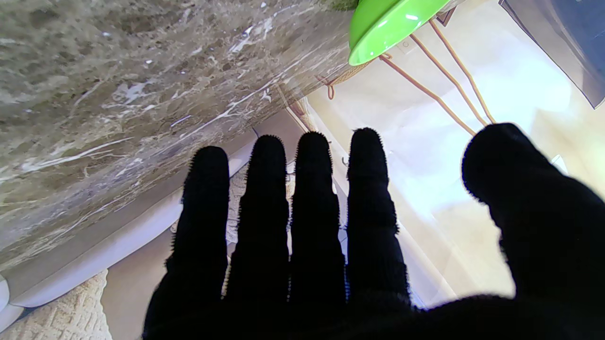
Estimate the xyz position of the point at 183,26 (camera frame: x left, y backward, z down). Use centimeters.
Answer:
(7.9, -16.9, -9.3)

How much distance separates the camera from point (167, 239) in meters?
0.476

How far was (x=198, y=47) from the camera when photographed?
0.196m

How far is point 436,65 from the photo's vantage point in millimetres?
661

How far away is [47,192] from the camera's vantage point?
0.866 ft

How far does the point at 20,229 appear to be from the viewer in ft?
1.007

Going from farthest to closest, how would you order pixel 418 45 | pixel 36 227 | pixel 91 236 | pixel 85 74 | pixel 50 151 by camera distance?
pixel 418 45, pixel 91 236, pixel 36 227, pixel 50 151, pixel 85 74

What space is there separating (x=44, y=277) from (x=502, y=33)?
1139 mm

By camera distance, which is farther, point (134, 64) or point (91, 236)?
point (91, 236)

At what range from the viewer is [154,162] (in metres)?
0.372

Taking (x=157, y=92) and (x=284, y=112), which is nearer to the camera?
(x=157, y=92)

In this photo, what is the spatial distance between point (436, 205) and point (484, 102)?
12.39 inches

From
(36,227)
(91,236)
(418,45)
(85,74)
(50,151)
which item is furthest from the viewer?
(418,45)

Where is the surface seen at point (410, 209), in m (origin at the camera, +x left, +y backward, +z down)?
(-0.229, -0.554, 0.092)

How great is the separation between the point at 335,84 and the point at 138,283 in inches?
21.89

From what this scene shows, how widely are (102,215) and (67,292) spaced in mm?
133

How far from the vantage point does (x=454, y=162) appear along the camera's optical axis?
1.966ft

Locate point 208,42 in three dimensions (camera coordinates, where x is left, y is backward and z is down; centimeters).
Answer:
(7.4, -19.8, -9.6)

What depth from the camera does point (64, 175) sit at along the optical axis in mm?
255

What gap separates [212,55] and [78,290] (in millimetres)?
474

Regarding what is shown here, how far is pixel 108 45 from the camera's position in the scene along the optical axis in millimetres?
147

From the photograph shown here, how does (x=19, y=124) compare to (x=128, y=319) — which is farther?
(x=128, y=319)

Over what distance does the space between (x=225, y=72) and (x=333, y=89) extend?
388 millimetres
